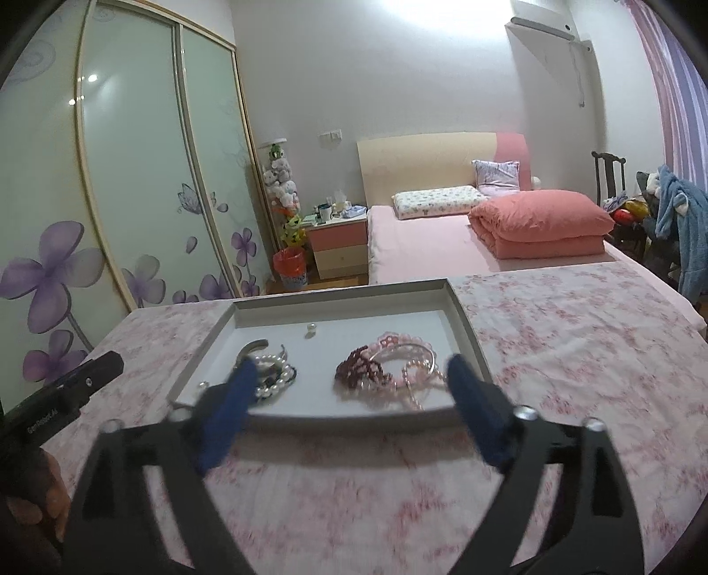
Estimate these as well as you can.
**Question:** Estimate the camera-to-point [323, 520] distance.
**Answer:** Roughly 143 millimetres

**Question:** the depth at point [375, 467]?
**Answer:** Roughly 181 millimetres

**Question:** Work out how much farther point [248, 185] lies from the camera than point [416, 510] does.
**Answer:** Roughly 1815 millimetres

